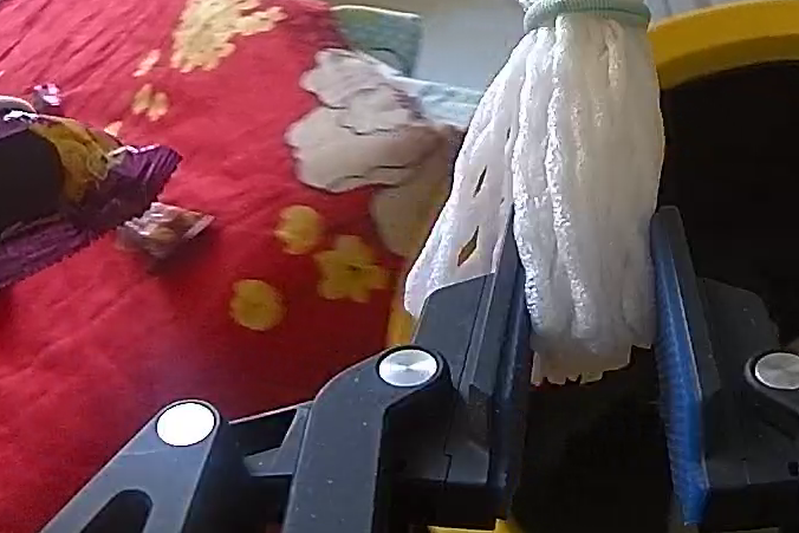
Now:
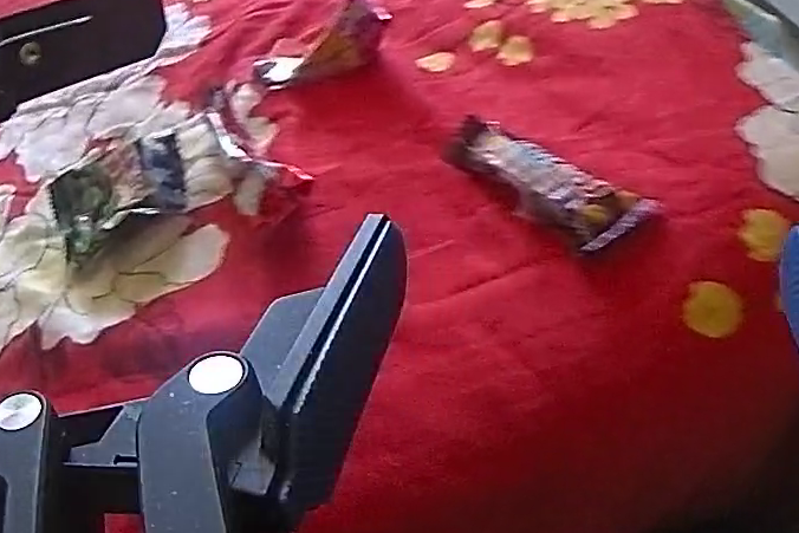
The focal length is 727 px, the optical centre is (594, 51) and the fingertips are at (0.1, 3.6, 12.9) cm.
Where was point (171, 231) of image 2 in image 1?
out of view
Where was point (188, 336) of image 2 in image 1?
out of view
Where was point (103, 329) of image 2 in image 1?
out of view
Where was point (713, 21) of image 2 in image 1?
[298, 38]
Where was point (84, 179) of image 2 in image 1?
out of view
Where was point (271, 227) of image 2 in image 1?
out of view
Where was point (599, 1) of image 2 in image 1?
[212, 45]
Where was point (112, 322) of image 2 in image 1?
out of view
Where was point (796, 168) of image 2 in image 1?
[331, 161]
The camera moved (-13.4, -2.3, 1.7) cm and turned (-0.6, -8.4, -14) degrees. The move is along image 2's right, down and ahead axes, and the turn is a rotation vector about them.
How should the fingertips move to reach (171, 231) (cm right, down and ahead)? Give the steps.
In image 1: out of view, so can't triangulate
Estimated depth ≈ 26.0 cm
Right of the camera ≈ -17.7 cm
Down from the camera ≈ 7.5 cm
Offset = (right, down, depth) − fingertips = (-17.7, 7.5, 26.0) − (0.1, 3.6, 12.9) = (-17.8, 3.9, 13.1) cm
If I closed now, would that point be between the fingertips? no
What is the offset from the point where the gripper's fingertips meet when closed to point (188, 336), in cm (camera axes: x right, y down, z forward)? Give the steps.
In image 1: out of view, so can't triangulate
Estimated depth ≈ 21.4 cm
Right of the camera ≈ -14.4 cm
Down from the camera ≈ 10.1 cm
Offset = (right, down, depth) − fingertips = (-14.4, 10.1, 21.4) − (0.1, 3.6, 12.9) = (-14.5, 6.5, 8.5) cm
If I closed now, would that point be between the fingertips? no
